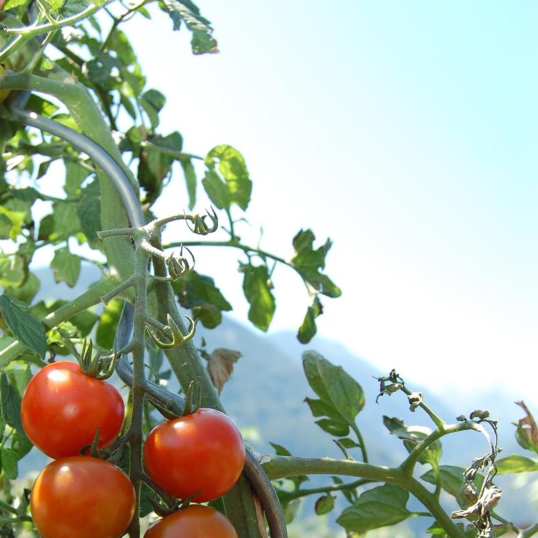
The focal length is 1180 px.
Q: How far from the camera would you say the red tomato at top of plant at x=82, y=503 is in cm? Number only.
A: 36.1
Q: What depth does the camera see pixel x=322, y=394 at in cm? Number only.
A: 54.6
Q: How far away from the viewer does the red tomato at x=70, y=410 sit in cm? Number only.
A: 37.8
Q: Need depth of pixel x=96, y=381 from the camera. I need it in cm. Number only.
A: 38.4
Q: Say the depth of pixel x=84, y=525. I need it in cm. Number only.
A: 36.4
